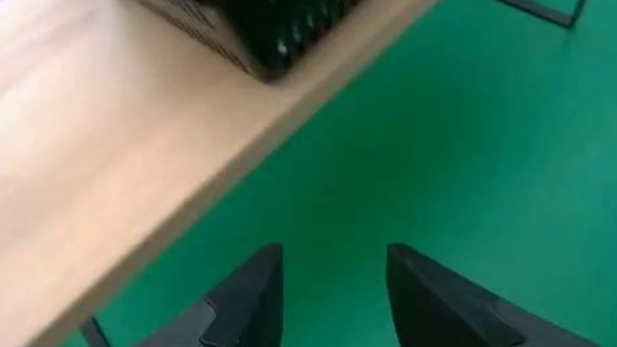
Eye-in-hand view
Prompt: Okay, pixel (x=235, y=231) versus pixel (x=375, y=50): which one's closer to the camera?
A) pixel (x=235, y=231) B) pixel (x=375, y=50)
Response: B)

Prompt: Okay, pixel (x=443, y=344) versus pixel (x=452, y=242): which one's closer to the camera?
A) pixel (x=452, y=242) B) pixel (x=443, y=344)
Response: B)

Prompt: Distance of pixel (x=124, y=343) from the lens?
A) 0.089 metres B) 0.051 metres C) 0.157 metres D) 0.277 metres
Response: D)

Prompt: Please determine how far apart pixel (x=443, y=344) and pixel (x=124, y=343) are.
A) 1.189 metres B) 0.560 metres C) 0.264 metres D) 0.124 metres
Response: C)

